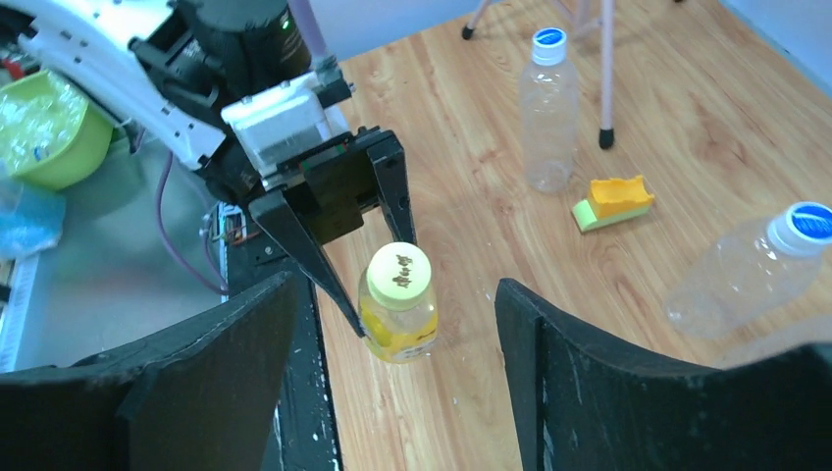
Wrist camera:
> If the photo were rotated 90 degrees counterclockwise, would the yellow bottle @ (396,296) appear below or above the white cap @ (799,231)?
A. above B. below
B. below
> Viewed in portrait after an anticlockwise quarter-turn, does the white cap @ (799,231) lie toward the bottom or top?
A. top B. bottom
A. top
